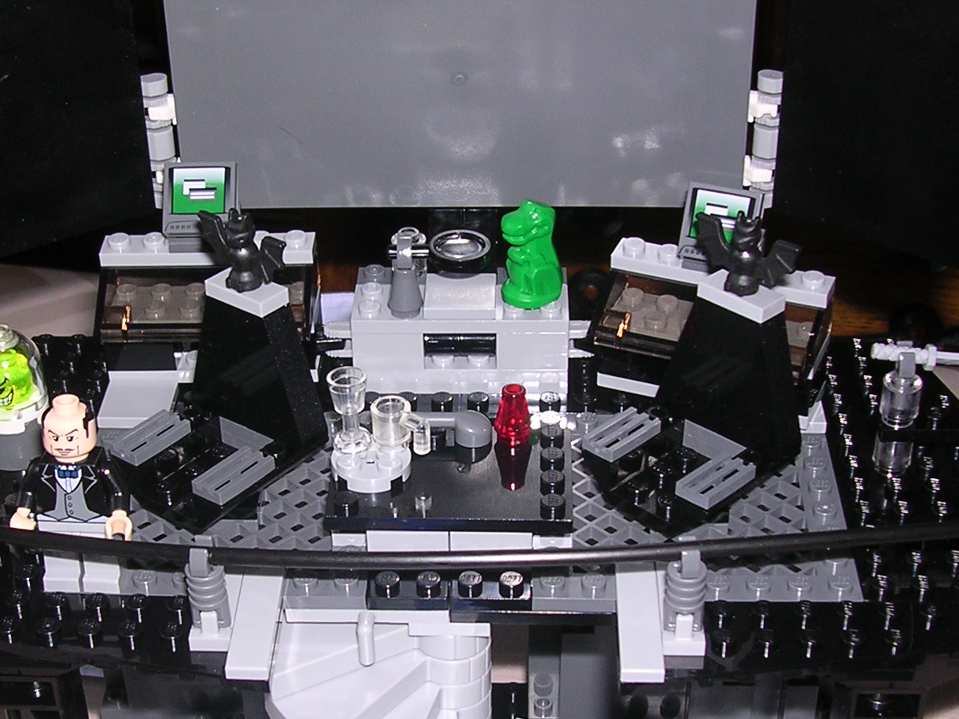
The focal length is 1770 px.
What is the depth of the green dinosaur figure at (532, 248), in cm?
38.9
